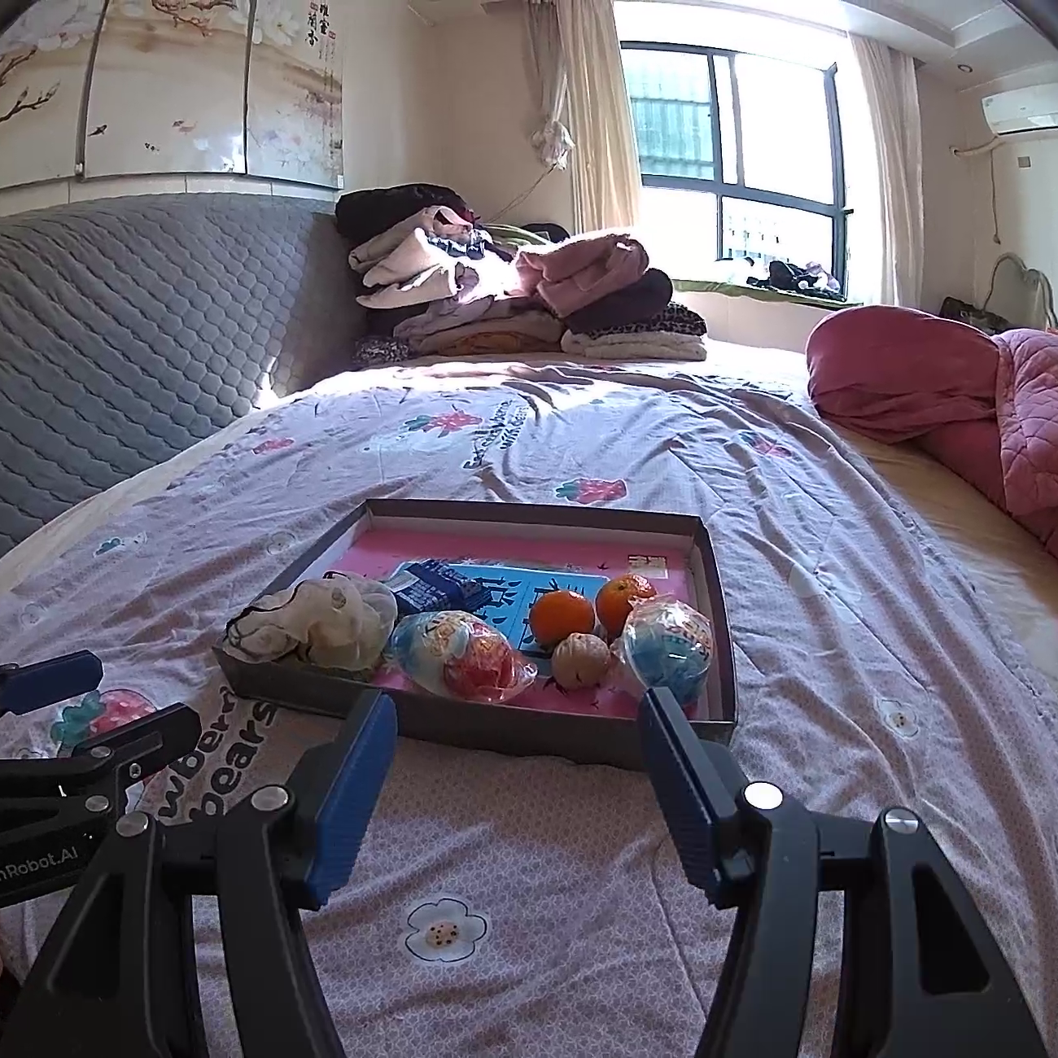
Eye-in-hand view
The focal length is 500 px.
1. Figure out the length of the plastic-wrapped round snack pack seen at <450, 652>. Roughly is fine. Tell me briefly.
Roughly 8 cm at its longest.
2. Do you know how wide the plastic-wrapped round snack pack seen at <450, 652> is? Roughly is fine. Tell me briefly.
Around 4 cm, I'd say.
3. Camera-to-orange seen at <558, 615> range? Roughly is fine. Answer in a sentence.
It's 29 cm away.
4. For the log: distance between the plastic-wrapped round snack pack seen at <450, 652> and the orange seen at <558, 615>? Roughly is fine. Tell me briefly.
About 8 cm.
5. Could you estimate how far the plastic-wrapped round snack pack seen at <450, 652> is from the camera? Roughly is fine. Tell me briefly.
Around 24 cm.
